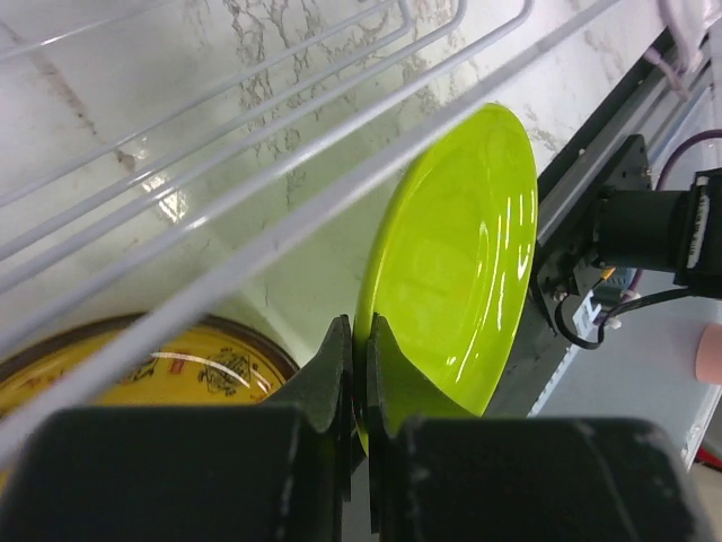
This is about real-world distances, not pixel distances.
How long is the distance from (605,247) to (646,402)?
279 mm

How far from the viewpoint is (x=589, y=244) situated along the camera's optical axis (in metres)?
0.357

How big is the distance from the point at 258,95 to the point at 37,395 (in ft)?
0.450

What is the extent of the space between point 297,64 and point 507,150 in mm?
98

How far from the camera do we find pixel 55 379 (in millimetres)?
147

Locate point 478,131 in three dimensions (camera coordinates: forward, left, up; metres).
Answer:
(0.166, -0.042, 0.053)

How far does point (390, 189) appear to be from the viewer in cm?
23.7

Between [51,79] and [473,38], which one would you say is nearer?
[51,79]

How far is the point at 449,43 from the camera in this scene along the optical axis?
249 millimetres

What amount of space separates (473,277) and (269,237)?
9.9cm

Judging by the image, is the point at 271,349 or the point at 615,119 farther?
the point at 615,119

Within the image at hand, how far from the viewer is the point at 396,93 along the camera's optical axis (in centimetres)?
22.5

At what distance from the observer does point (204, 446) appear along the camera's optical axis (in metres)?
0.033

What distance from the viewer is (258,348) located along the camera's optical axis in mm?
185

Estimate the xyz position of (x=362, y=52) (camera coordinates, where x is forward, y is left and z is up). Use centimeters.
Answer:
(21.2, 0.2, 10.6)

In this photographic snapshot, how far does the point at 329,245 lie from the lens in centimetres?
21.8

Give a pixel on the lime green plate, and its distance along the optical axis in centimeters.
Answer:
(463, 260), 20.5 centimeters

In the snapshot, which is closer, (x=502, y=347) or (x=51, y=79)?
(x=51, y=79)
